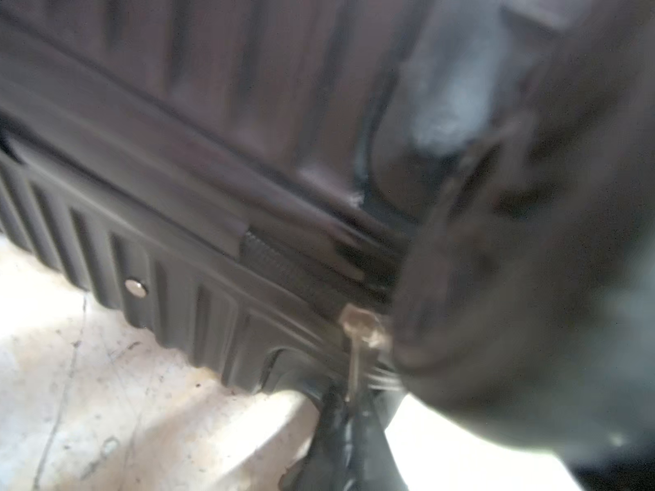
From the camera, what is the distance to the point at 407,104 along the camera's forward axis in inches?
2.36

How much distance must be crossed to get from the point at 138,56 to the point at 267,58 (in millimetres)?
34

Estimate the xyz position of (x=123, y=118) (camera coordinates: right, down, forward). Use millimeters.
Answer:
(-54, -32, 76)

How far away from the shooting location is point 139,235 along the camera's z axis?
100 millimetres

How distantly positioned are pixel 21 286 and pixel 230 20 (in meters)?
0.192

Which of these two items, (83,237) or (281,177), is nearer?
(281,177)

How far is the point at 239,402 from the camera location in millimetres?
163

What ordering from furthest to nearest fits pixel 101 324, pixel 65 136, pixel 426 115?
pixel 101 324 → pixel 65 136 → pixel 426 115

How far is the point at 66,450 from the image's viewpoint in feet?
0.415

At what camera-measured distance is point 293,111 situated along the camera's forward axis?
0.067 metres

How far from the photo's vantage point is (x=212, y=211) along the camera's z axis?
84mm

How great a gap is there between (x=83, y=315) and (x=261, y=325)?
0.123 meters

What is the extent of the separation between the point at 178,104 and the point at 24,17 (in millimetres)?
43

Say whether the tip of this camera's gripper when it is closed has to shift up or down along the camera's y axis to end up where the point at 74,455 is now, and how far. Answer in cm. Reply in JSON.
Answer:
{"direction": "down", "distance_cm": 3.4}

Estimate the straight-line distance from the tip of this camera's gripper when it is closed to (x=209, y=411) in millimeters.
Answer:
97

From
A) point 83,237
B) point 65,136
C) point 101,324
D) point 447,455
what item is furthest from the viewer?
point 447,455

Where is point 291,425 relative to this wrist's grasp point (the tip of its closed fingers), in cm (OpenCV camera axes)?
(-2.7, 4.9, 6.8)

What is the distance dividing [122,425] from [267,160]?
0.474 ft

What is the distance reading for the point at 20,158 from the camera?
9.4cm

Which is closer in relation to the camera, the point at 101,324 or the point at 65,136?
the point at 65,136

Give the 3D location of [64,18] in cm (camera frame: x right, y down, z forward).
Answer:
(-6.4, -5.2, 7.2)

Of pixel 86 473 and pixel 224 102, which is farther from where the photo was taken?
pixel 86 473

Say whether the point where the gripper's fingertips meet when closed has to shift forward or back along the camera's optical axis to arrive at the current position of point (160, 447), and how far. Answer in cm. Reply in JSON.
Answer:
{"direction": "forward", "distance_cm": 4.2}

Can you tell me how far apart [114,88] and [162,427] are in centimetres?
14.2

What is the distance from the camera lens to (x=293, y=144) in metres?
0.070

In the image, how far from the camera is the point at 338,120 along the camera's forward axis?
0.065 metres

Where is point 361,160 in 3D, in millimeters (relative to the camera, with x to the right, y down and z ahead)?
(9, -20, 69)
